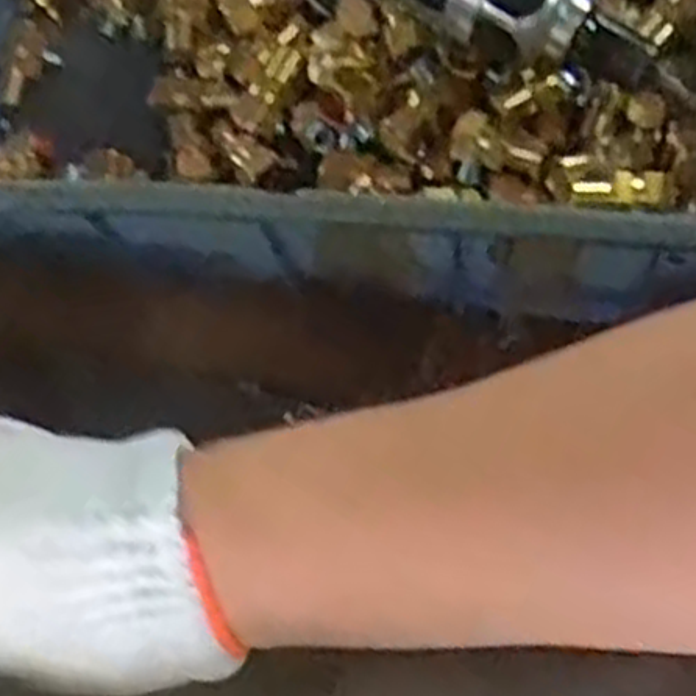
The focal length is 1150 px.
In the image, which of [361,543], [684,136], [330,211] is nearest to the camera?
[361,543]

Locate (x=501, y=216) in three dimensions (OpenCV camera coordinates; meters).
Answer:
(0.041, -0.035, 0.303)

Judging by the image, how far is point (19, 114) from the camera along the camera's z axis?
43.1 cm

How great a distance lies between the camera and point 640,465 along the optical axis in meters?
0.255

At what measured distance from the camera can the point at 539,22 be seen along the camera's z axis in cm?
35.7

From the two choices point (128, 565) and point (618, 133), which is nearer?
point (128, 565)

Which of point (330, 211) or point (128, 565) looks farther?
point (330, 211)

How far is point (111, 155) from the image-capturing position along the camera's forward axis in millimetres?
396

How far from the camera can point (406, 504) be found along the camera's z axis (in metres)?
0.262

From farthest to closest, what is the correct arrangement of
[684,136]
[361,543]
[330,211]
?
[684,136], [330,211], [361,543]

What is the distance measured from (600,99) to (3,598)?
237mm

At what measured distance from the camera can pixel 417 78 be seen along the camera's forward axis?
0.386 meters

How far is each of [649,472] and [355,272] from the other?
0.148 meters

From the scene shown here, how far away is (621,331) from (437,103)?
0.131 m

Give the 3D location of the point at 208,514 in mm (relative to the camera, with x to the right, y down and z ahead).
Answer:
(-31, 37, 259)

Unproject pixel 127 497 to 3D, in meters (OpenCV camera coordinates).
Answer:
(-0.051, 0.035, 0.269)

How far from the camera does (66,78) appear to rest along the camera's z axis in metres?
0.433

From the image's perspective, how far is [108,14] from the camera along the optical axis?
43.3cm

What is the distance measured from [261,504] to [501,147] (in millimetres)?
169

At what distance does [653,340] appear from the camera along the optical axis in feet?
0.893

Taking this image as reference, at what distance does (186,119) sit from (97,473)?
0.569ft

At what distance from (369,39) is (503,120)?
65 millimetres
